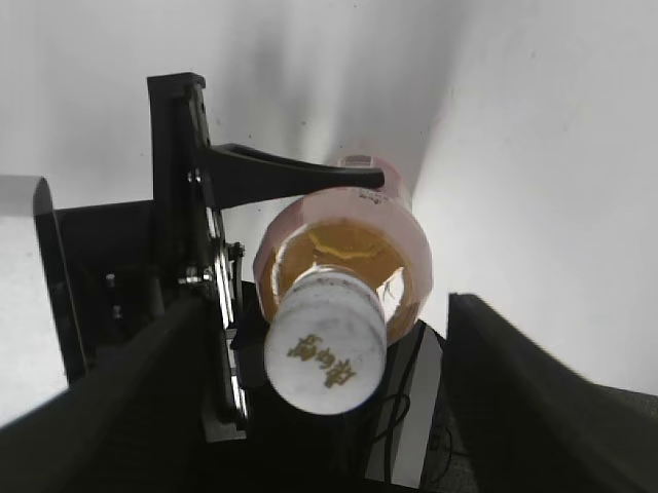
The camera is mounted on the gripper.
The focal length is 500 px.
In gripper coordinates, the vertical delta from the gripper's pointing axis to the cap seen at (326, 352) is 0.5 centimeters down.
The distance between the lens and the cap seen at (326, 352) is 12.2 centimeters.
